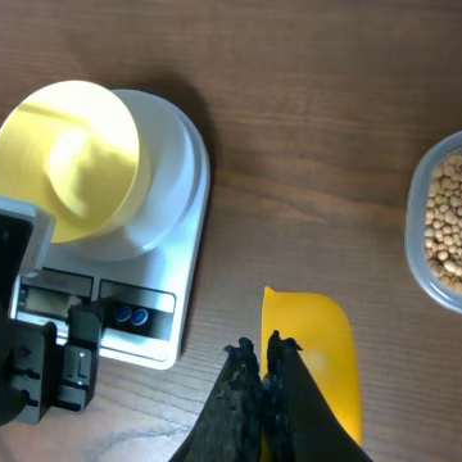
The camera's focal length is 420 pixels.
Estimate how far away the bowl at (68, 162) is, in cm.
32.0
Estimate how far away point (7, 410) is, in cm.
23.7
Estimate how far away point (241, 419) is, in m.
0.067
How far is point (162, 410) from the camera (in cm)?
33.7
